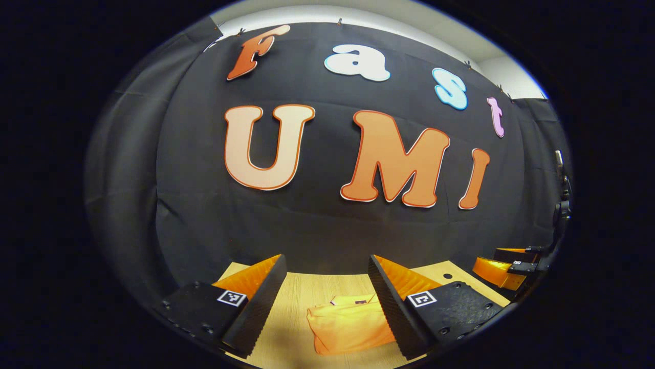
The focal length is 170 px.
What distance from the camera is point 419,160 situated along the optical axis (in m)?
0.493

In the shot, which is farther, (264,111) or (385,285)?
(264,111)

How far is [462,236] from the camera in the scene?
611 mm

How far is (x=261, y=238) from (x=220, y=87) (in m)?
0.687

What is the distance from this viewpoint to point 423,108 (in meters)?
0.458

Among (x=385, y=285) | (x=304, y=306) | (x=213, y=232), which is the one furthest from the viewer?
(x=213, y=232)

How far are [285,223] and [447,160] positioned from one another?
660 mm

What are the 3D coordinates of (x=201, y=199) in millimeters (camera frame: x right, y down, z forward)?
(-466, 46, 478)

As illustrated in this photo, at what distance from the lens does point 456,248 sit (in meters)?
0.630

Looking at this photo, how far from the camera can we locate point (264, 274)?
0.098m

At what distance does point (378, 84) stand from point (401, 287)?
62.0cm

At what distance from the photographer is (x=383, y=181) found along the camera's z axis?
1.671ft

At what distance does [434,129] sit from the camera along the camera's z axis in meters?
0.470

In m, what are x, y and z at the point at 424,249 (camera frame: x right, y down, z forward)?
(0.445, 0.313, 0.602)

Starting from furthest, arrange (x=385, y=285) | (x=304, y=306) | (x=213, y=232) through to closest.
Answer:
(x=213, y=232) → (x=304, y=306) → (x=385, y=285)

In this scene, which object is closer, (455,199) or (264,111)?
(264,111)

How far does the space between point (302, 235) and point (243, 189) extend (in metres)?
0.273

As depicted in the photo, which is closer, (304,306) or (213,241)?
(304,306)

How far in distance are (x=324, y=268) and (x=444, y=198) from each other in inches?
23.25

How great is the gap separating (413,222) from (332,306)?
18.01 inches

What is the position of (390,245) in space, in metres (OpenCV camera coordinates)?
(0.248, 0.253, 0.577)

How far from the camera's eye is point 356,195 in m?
0.525

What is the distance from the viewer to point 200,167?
1.510ft
